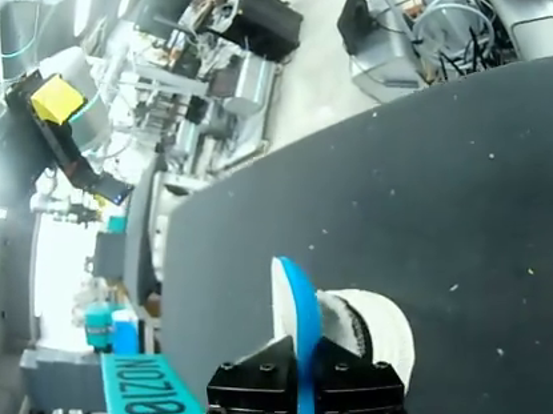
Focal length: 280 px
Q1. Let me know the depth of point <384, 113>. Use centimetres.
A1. 19.2 centimetres.

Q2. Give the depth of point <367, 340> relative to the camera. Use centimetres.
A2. 11.9 centimetres.

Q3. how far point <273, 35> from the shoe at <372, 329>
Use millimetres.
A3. 2129 millimetres.

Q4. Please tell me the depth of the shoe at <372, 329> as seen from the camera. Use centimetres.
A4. 12.6 centimetres.

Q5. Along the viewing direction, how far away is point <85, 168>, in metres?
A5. 0.229 metres.

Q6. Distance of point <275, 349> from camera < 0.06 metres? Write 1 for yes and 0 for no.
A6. 0

